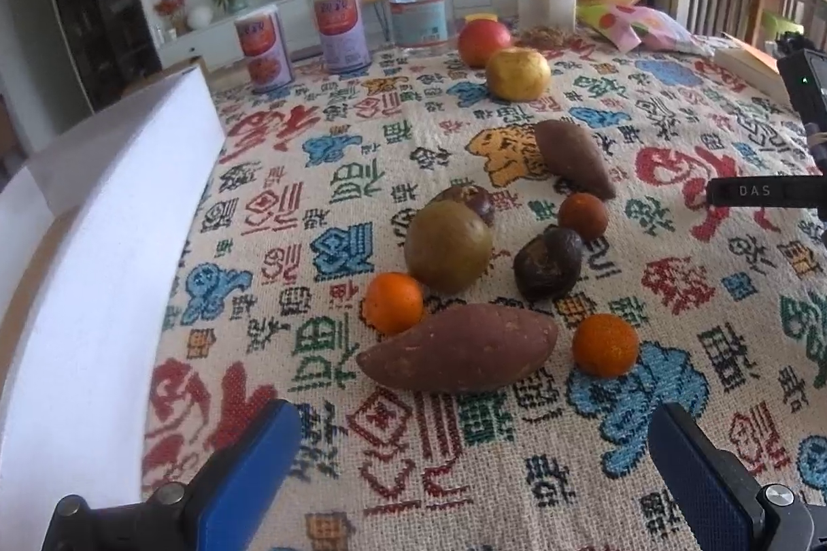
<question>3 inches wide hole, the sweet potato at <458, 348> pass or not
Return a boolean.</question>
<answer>True</answer>
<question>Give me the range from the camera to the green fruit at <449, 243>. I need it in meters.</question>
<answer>0.215 meters</answer>
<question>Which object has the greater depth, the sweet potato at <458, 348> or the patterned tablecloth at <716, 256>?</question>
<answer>The patterned tablecloth</answer>
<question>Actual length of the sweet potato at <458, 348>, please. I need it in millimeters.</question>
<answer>90 millimeters</answer>
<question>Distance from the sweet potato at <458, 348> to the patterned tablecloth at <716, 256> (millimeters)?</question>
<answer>189 millimeters</answer>
